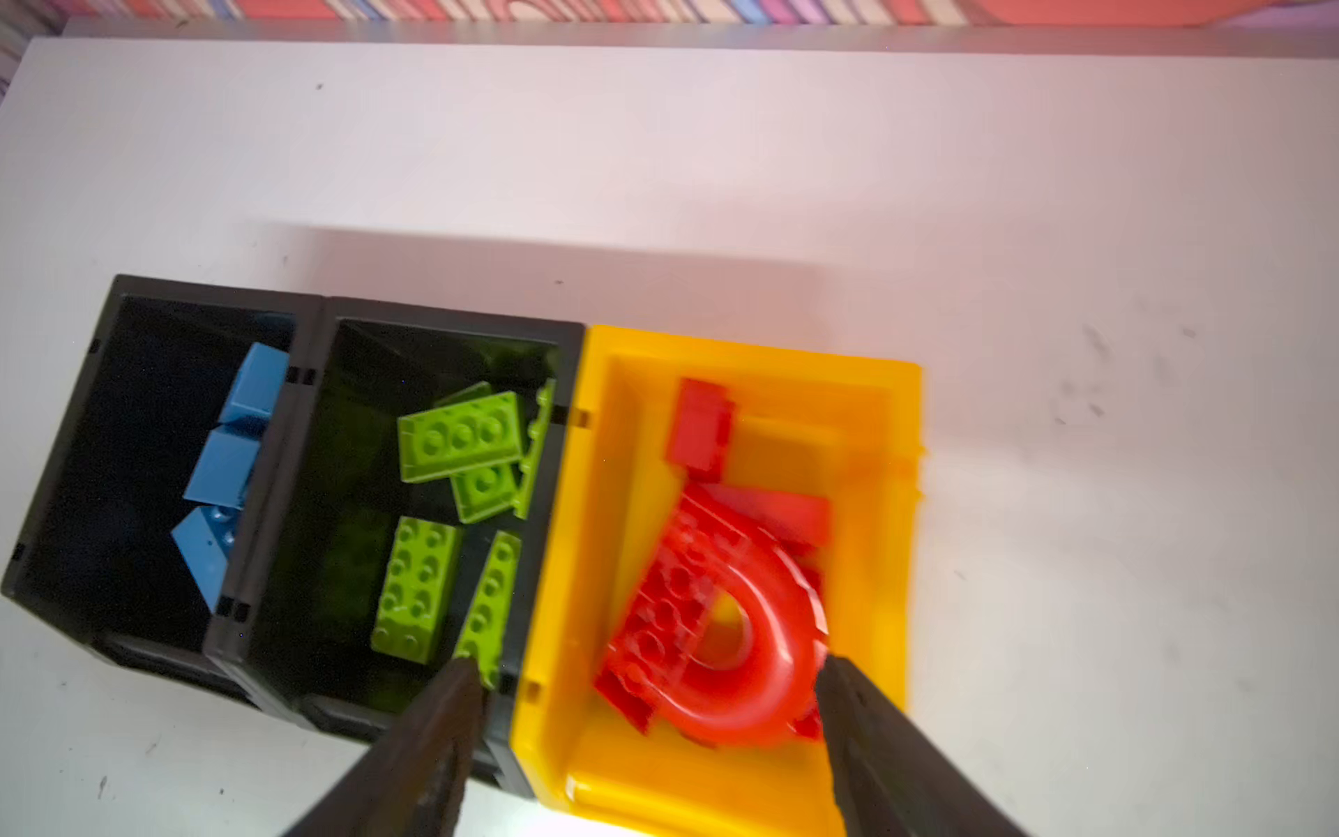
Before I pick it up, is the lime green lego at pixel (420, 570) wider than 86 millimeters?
No.
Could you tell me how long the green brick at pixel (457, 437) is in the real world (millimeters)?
Roughly 65 millimeters.
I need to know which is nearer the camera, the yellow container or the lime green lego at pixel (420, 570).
The yellow container.
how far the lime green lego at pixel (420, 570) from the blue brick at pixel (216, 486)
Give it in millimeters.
Roughly 102 millimeters.
